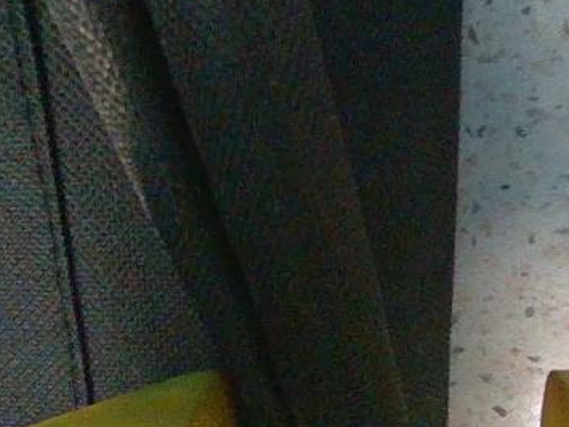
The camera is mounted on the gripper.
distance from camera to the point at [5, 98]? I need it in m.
Approx. 0.115m.

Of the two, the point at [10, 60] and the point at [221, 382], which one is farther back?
The point at [10, 60].

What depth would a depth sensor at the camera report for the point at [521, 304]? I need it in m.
Approx. 0.118m.

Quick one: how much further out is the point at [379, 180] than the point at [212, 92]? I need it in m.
Approx. 0.038m.

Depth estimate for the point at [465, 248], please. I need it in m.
Approx. 0.121m.

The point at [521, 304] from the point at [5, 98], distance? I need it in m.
Approx. 0.101m.

